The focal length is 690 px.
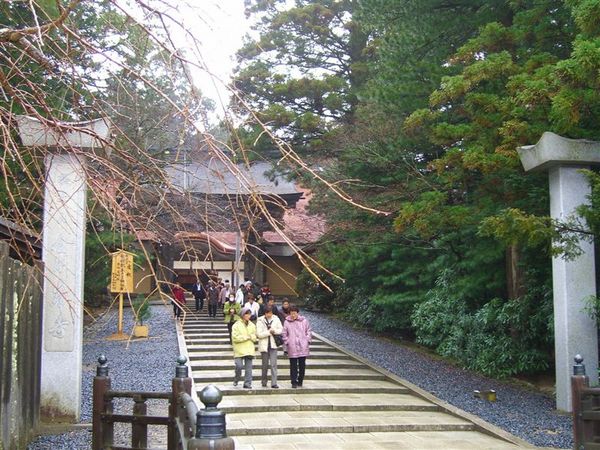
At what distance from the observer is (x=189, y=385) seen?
21.0ft

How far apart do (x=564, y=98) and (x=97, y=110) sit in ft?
23.0

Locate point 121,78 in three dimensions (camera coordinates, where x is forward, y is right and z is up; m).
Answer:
(4.71, -1.23, 1.01)

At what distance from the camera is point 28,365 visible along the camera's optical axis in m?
8.21

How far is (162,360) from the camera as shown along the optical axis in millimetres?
14828

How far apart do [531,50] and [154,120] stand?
29.4ft

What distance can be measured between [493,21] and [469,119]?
1.98 m

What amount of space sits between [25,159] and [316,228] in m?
12.4

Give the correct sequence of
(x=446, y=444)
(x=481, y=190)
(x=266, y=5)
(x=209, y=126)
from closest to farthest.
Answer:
(x=209, y=126), (x=446, y=444), (x=481, y=190), (x=266, y=5)

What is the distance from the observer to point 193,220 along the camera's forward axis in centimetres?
1883

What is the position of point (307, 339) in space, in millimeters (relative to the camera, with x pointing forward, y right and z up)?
(12359, 135, -2062)

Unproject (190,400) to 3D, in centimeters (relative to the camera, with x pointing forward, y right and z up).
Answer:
(484, -77, -124)

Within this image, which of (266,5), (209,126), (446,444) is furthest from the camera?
(266,5)

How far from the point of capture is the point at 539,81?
9.98m

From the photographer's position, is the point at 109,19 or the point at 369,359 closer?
the point at 109,19

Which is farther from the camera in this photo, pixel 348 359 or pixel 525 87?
pixel 348 359

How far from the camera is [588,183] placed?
11.2 meters

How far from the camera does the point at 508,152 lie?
1138cm

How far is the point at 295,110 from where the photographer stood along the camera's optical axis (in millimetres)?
22984

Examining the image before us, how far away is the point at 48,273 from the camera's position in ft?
31.9

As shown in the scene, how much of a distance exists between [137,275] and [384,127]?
16.9 m

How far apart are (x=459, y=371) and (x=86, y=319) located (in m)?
10.1

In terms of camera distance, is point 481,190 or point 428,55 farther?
point 428,55
